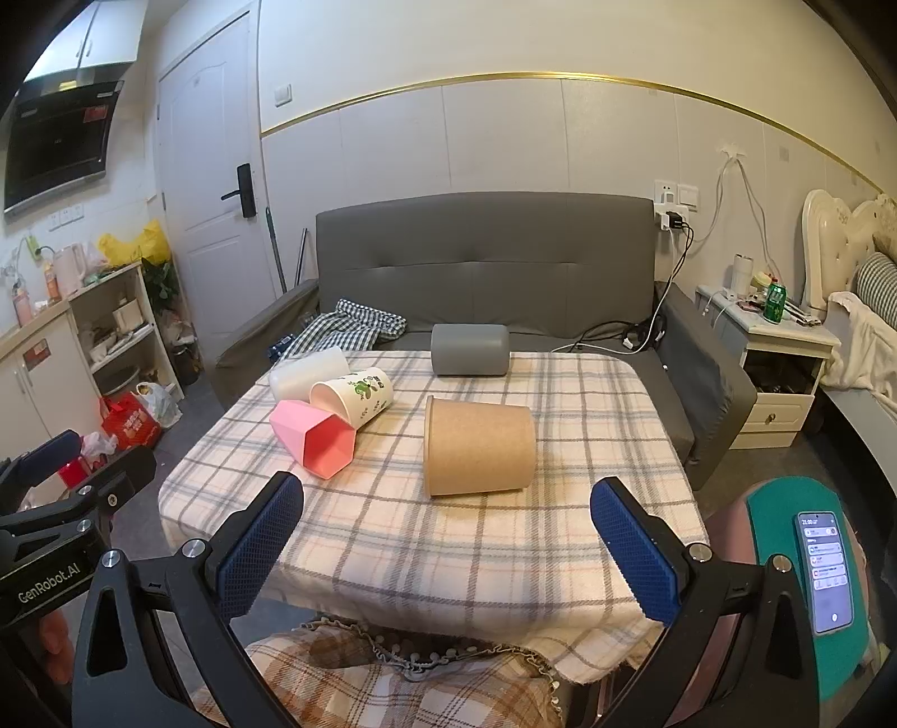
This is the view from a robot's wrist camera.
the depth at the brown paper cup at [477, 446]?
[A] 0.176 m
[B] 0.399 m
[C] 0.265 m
[C]
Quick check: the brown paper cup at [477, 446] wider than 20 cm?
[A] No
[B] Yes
[A]
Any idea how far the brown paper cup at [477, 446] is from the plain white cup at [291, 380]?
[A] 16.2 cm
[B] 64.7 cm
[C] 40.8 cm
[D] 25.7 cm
[D]
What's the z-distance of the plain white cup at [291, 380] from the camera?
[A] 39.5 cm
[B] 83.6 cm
[A]
